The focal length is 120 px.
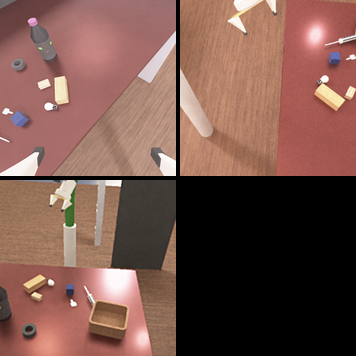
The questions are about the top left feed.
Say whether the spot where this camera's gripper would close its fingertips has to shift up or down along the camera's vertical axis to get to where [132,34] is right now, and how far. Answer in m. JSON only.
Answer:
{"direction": "up", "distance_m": 0.330}

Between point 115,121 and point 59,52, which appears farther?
point 115,121

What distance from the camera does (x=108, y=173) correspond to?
3.417 feet

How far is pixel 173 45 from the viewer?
0.956 metres

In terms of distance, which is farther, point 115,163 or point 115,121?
point 115,121

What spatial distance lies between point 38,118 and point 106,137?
0.886 meters

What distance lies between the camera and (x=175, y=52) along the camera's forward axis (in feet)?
5.266

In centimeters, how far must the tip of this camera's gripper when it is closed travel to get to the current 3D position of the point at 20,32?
82.5

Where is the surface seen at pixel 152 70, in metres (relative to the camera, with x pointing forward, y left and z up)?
(1.265, -0.661, 0.178)

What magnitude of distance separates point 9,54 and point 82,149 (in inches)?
38.07

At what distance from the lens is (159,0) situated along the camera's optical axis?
2.479 feet

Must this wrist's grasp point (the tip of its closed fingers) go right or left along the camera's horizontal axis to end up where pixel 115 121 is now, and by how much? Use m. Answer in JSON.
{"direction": "right", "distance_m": 0.270}

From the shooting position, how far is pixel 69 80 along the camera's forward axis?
52.5 cm

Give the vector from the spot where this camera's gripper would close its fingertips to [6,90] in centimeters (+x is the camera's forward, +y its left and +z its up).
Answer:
(41.4, 35.9, 5.1)

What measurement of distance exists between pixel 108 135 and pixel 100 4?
1.068 metres

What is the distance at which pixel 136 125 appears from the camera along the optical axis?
1.208 metres

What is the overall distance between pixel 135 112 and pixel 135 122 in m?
0.106

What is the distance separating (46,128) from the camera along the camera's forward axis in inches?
17.00

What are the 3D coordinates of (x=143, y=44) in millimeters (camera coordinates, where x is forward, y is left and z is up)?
(585, -261, 203)

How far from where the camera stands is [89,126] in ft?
1.385

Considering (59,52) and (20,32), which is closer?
(59,52)

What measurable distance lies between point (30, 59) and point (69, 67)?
21.0 cm

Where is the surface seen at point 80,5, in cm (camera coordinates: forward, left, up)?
(81.3, 4.8, 54.0)

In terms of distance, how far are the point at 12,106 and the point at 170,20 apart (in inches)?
33.90

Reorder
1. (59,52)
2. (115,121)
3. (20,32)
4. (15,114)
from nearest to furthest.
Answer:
1. (15,114)
2. (59,52)
3. (20,32)
4. (115,121)

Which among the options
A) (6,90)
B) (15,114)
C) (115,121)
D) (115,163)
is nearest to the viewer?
(15,114)

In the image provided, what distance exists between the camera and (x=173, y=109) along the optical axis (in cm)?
125.2
